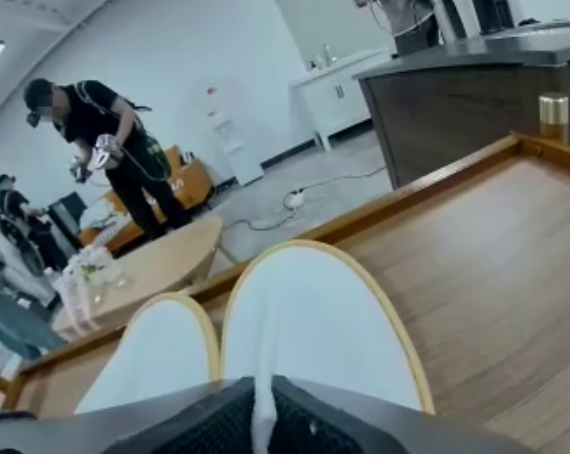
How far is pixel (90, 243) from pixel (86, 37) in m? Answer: roughly 2.46 metres
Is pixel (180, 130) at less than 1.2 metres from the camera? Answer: no
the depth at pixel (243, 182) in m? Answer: roughly 2.96 metres
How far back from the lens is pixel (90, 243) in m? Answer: roughly 2.78 metres
